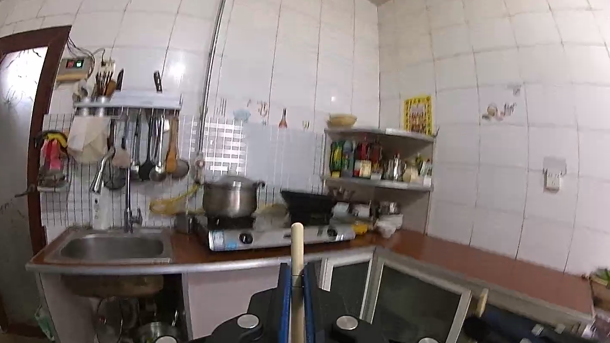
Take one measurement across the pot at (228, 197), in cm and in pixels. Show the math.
Physical span ≈ 23.6 cm
Edges: (203, 194), (257, 197)
Span in pixels = sqrt((257 - 203)^2 + (197 - 194)^2) = 54 px
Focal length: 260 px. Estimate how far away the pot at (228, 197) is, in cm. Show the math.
Distance = focal length * physical span / span in pixels = 260 * 23.6 / 54 = 113.6 cm
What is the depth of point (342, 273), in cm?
120.7
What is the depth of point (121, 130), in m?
1.08
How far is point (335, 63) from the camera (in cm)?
170.6
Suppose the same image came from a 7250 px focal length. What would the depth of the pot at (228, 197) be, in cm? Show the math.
Distance = focal length * physical span / span in pixels = 7250 * 23.6 / 54 = 3168.5 cm
